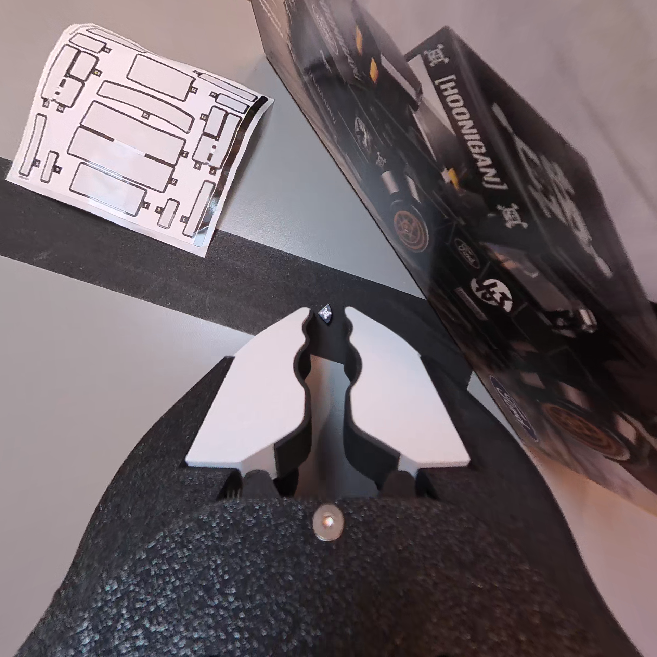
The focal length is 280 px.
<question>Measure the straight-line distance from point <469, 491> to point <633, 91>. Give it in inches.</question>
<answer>Straight-line distance, point <469, 491> to point <633, 91>: 2.8in.</answer>
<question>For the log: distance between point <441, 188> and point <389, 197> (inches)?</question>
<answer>The Euclidean distance from point <441, 188> to point <389, 197> measures 1.5in.</answer>
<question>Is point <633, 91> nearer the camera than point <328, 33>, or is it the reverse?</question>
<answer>When point <633, 91> and point <328, 33> are compared by distance to the camera, the closer is point <633, 91>.</answer>
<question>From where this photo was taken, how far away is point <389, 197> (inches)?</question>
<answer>The distance from the camera to point <389, 197> is 4.7in.</answer>
